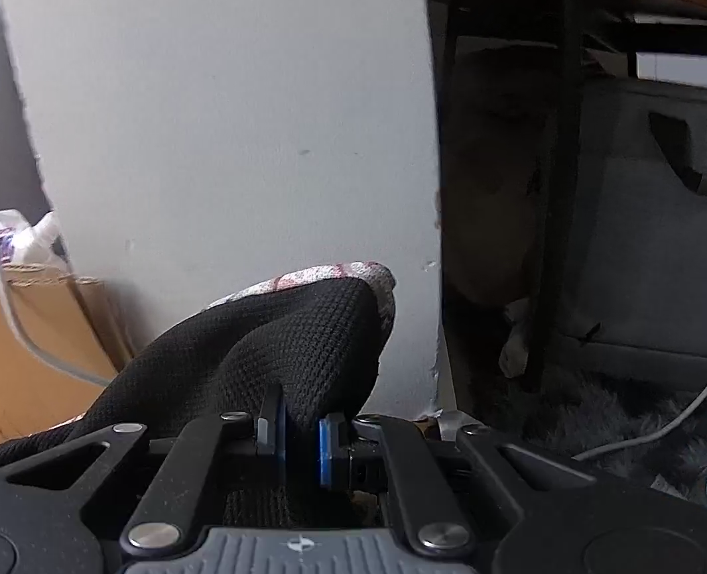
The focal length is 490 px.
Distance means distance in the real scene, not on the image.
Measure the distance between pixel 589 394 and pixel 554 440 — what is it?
0.073 m

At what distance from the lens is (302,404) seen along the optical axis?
0.364ft

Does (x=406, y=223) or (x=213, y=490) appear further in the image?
(x=406, y=223)

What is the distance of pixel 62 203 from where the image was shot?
25.7cm

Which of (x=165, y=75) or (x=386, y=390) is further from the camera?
(x=386, y=390)

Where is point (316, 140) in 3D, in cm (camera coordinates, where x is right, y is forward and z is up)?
(-1.7, 23.1, 7.1)

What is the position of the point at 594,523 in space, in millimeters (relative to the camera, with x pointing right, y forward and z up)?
(35, 58, -33)

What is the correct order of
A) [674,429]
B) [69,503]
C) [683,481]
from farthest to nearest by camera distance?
1. [674,429]
2. [683,481]
3. [69,503]

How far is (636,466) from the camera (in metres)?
0.358

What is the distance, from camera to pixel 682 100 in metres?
0.347

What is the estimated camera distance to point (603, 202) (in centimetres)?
38.8

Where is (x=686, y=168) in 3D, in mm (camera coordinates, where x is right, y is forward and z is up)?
(292, 349, 99)

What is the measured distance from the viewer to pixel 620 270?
0.400m

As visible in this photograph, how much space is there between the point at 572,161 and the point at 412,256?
6.99 inches

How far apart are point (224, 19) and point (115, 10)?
0.198 feet

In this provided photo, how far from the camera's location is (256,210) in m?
0.252

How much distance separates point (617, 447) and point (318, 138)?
14.21 inches

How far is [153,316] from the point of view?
0.950 ft

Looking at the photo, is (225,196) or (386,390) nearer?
(225,196)

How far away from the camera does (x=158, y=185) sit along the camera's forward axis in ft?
0.811

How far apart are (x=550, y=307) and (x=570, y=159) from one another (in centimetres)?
13.0

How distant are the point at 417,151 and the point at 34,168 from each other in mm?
592

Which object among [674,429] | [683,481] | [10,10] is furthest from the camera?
[674,429]
